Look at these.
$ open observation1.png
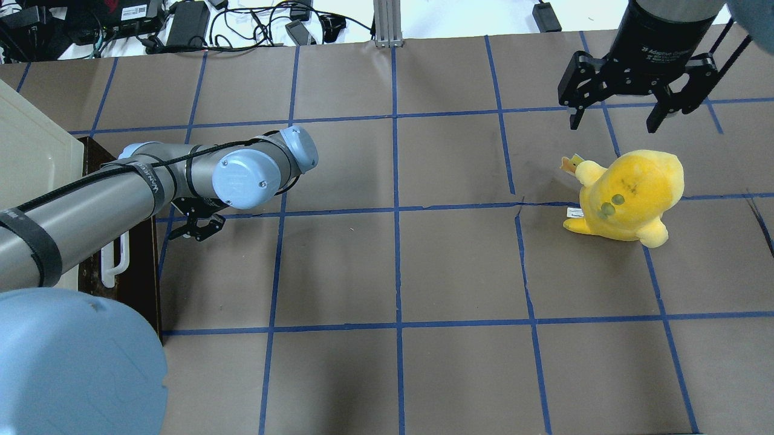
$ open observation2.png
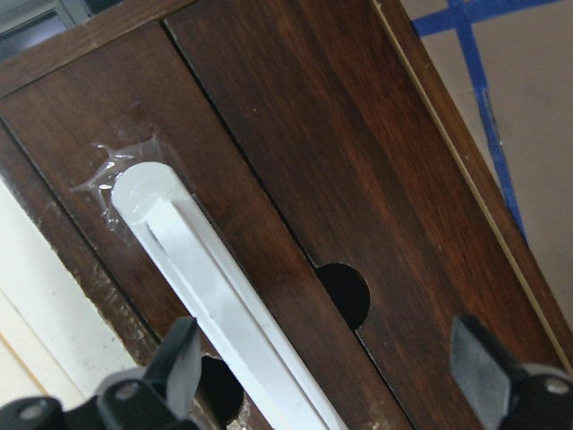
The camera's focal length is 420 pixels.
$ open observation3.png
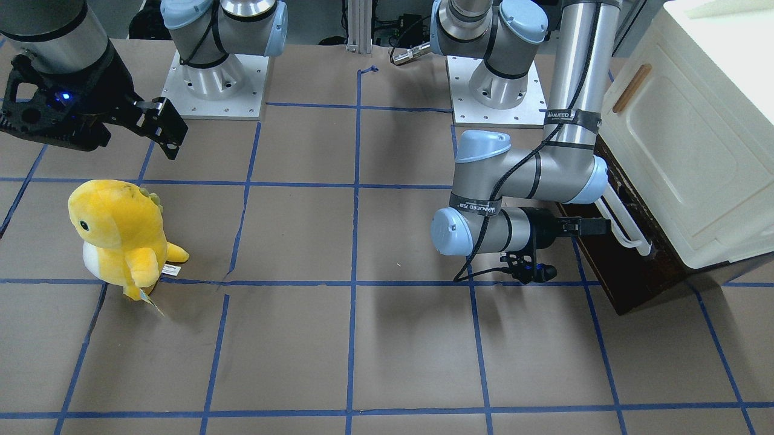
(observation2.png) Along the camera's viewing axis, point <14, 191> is 18.1cm out.
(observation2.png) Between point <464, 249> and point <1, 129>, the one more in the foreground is point <1, 129>.
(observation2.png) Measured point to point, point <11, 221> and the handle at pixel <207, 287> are 9.4cm apart.
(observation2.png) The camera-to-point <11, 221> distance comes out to 18.2cm.
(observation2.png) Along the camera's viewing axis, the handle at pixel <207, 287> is 16.7cm out.
